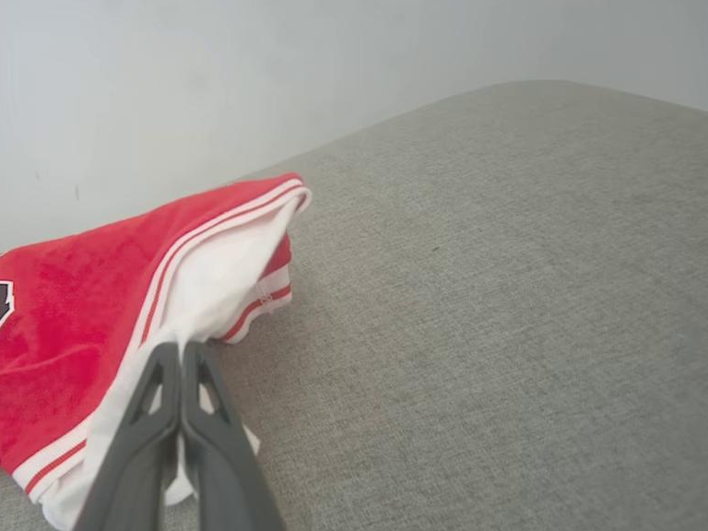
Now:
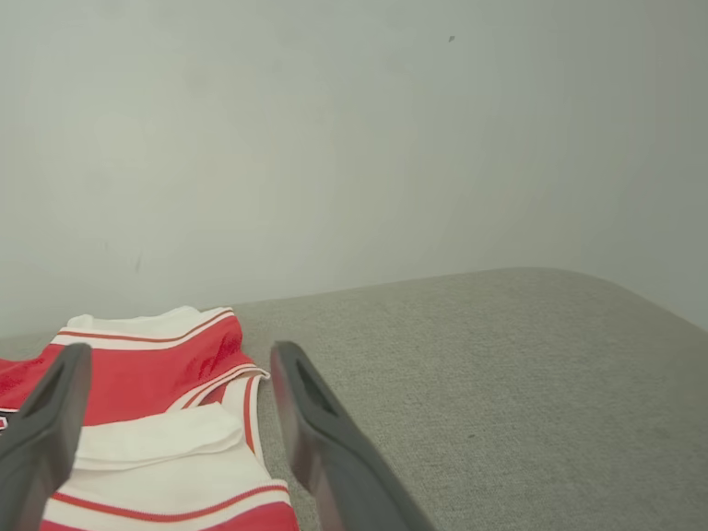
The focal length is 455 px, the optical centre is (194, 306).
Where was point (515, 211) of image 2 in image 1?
[460, 37]
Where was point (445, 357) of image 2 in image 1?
[400, 184]
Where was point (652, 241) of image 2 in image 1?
[607, 41]
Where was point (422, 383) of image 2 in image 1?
[378, 213]
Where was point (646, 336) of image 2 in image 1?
[611, 116]
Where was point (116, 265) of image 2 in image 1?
[54, 193]
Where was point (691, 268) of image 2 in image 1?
[651, 64]
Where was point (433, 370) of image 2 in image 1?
[389, 198]
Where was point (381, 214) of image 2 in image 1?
[319, 71]
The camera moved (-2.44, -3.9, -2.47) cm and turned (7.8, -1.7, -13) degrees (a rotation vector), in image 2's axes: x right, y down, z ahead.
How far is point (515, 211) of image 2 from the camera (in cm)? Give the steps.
In image 1: (460, 37)
Lens distortion: too large to triangulate
Estimated depth ≈ 51.8 cm
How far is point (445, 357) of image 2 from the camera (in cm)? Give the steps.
In image 1: (400, 184)
Lens distortion: small
Corrected for the turn = (400, 184) rotated by (-7.8, 1.7, 13) degrees = (427, 297)
Shift in y = 297 - 357 = -60 px
Pixels from centre = 297 - 306 = -9 px
Depth = (focal length * move down - pixels from centre * move ahead) / shift = (455 * (-3.9) - (-9) * (-2.47)) / (-60) = (-1774.5 - 22.23) / (-60) = -1796.73 / (-60) = 29.9 cm
